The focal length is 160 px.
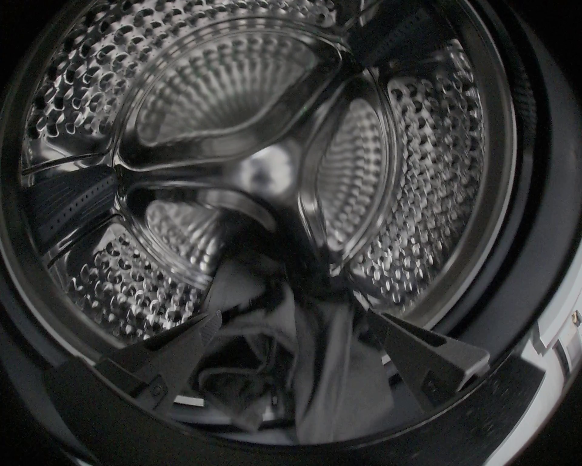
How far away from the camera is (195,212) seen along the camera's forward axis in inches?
8.84

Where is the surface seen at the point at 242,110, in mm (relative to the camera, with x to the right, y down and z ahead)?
(-61, -154, 164)

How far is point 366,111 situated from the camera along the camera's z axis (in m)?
0.217

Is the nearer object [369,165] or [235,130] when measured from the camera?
[235,130]

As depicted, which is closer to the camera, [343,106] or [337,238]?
[343,106]

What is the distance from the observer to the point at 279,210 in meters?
0.233

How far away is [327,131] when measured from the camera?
0.200 metres

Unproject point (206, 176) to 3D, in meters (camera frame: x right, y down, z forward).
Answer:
(-0.116, -0.077, 0.194)

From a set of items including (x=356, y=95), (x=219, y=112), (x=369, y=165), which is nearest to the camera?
(x=219, y=112)

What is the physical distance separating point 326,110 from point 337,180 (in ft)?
0.386

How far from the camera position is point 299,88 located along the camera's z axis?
0.166 meters

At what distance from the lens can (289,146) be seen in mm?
192

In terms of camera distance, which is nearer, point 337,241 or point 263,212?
point 263,212

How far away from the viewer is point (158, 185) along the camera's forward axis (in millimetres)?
189

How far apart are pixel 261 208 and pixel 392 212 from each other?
0.242 metres

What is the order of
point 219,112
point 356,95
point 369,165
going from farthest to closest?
1. point 369,165
2. point 356,95
3. point 219,112

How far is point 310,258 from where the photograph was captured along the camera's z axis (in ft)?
0.961

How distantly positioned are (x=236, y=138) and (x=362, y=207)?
0.257 meters

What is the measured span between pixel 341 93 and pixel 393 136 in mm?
117

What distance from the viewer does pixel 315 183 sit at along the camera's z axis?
0.747ft

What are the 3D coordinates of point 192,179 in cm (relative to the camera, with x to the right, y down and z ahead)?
(-14.0, -7.5, 19.3)

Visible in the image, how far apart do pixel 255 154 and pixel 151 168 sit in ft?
0.522

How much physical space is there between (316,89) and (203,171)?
7.74 inches
